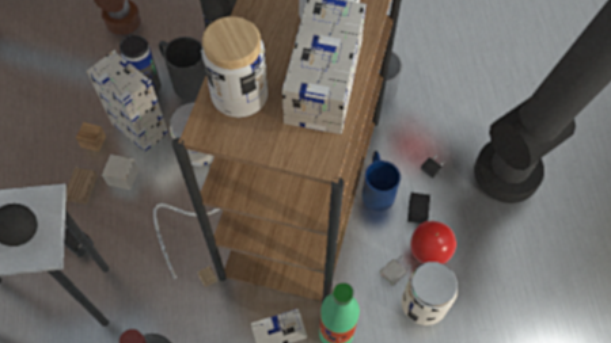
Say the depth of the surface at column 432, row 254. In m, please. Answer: ~1.20 m.
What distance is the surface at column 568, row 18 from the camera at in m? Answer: ~1.52 m.
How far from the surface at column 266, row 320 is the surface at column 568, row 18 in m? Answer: ~0.94 m.
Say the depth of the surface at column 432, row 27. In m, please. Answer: ~1.51 m.
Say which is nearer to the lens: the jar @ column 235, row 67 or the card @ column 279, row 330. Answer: The jar.
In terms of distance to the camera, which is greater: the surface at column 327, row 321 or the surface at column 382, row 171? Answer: The surface at column 382, row 171.
